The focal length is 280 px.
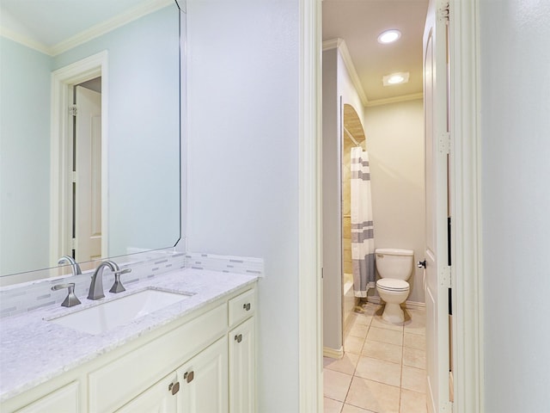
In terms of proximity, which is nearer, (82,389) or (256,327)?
(82,389)

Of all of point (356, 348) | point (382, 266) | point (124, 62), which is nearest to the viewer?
point (124, 62)

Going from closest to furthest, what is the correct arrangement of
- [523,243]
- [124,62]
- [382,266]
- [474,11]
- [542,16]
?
[542,16], [523,243], [474,11], [124,62], [382,266]

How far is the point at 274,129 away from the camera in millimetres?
1482

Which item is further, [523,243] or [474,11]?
[474,11]

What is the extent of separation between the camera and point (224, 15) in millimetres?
1633

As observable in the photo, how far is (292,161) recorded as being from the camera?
1436 millimetres

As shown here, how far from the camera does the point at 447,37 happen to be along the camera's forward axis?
1285mm

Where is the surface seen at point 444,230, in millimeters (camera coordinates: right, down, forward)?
(769, 107, 1267)

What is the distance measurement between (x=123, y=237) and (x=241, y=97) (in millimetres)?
978

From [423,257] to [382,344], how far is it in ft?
4.59

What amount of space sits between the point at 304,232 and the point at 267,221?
223 mm

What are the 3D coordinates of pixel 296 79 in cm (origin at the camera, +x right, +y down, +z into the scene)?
(11, -65, 143)

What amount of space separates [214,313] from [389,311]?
255cm

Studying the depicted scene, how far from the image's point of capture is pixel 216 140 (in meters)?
1.63

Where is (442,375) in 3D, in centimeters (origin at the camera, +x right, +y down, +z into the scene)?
(76, 77, 128)

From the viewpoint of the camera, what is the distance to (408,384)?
199 centimetres

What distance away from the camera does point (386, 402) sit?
1806mm

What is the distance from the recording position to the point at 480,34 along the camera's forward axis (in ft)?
3.59

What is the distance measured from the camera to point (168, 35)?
166 centimetres

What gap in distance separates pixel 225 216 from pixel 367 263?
7.87 feet

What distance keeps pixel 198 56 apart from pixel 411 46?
190 centimetres

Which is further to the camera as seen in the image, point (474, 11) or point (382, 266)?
point (382, 266)
